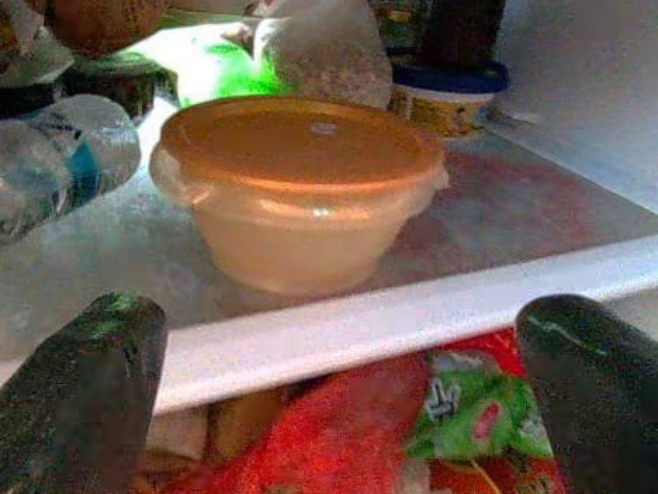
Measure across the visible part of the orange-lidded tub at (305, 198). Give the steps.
Physical span ~ 11.3 cm
Edge pixels: (150, 172), (413, 216)
Apparent span = sqrt((413 - 150)**2 + (216 - 172)**2) = 267 px
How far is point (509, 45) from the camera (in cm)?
46.6
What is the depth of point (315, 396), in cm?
33.6
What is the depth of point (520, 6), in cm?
45.1
